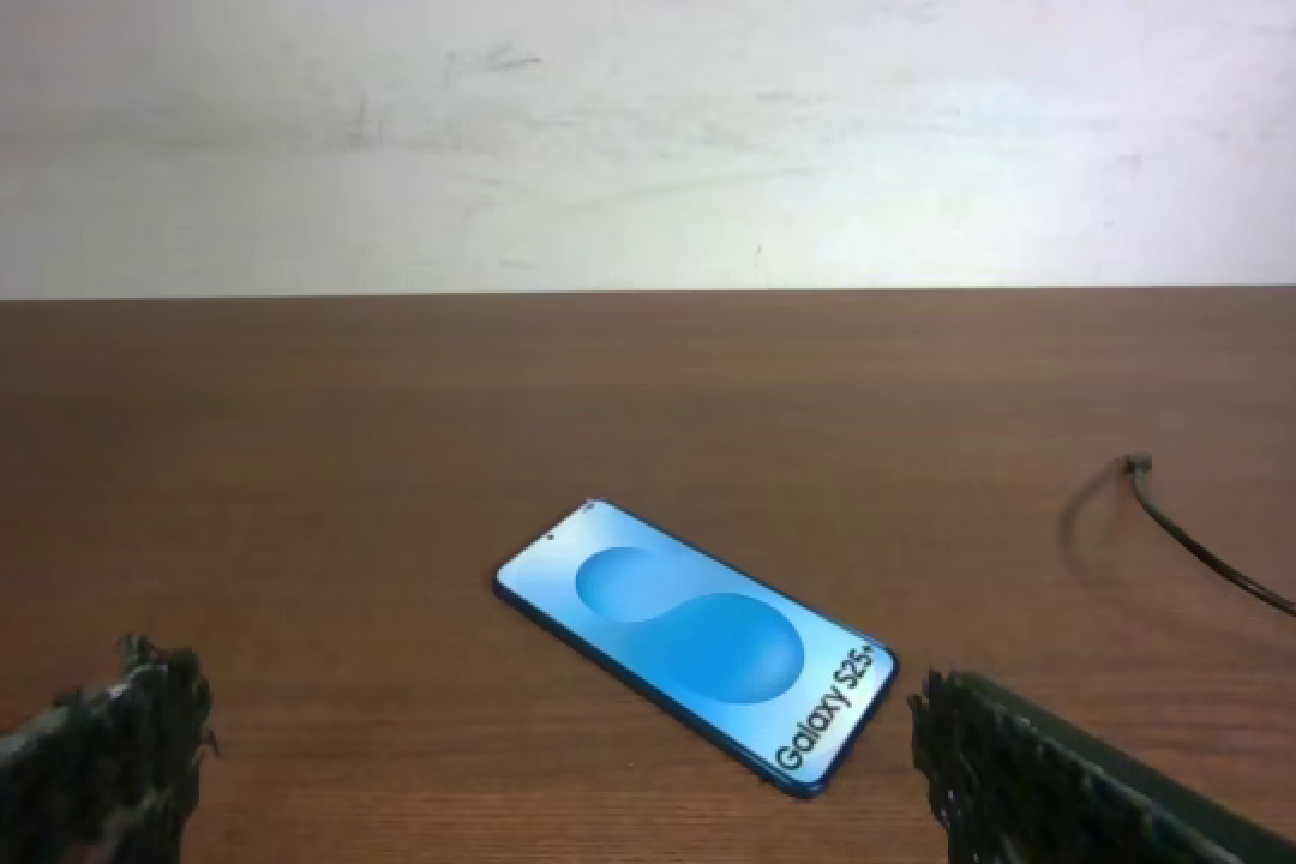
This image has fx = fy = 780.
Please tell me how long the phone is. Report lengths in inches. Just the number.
6.1
